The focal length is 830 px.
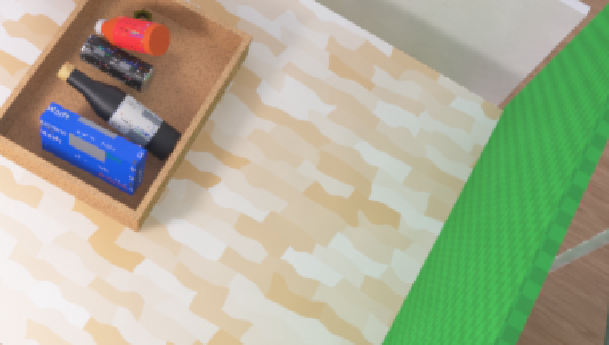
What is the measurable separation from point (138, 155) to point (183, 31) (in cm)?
32.3

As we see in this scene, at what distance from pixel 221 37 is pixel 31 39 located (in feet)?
1.15

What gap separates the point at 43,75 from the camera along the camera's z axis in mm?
1437

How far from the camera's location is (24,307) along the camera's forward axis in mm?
1324

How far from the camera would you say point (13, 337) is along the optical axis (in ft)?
4.28

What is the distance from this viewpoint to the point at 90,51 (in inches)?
56.76

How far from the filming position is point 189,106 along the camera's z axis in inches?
58.87

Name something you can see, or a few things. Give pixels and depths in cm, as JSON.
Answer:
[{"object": "can", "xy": [117, 63], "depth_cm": 144.1}]

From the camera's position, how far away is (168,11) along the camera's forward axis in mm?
1526

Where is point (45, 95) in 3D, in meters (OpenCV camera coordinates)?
(-0.464, -0.138, 1.449)

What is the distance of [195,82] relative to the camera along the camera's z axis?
151.4 centimetres

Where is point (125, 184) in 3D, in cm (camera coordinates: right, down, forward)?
(-30.0, 2.1, 137.6)

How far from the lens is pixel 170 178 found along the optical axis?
4.686 feet
